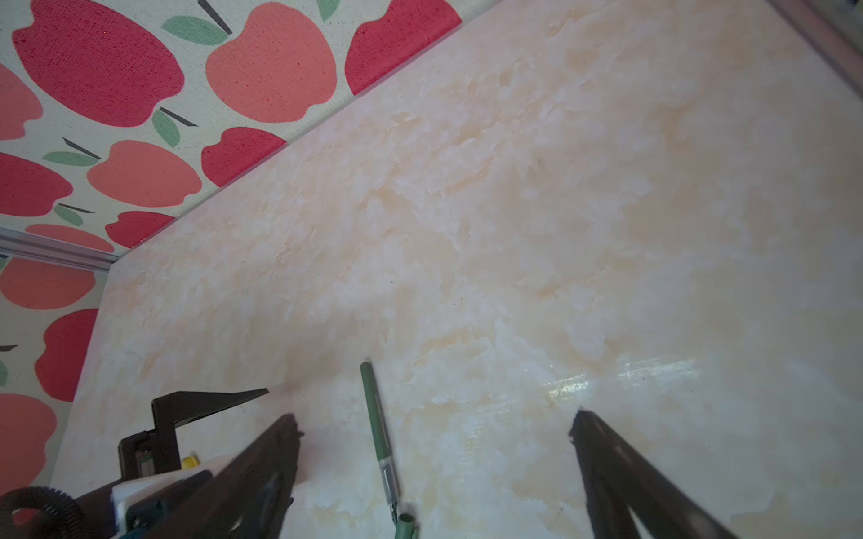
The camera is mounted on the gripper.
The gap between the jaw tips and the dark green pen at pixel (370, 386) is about 21.5 cm.
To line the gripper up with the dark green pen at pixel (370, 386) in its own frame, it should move 6.1 cm to the left and 14.7 cm down.
